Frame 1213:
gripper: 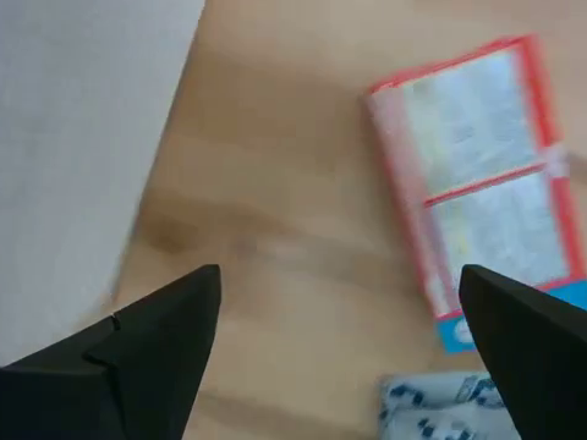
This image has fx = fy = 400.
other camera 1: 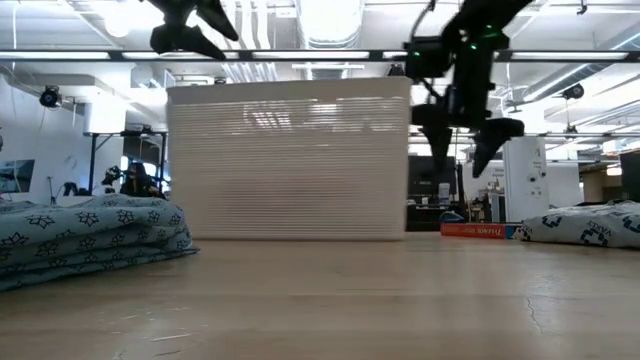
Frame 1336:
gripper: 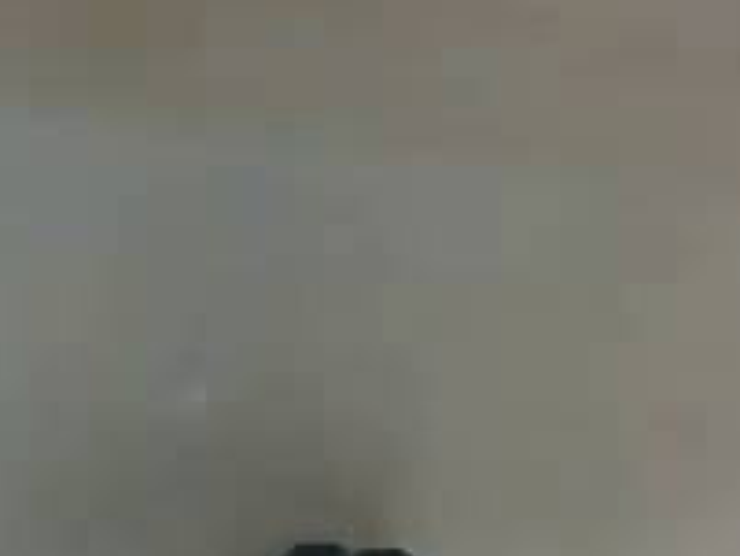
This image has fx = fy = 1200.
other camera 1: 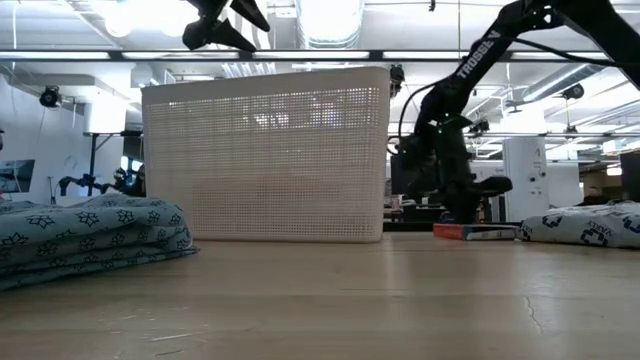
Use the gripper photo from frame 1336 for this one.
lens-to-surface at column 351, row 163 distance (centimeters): 9.1
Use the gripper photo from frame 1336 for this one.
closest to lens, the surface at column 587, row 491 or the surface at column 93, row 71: surface at column 93, row 71
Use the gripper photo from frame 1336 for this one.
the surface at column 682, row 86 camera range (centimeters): 9.2
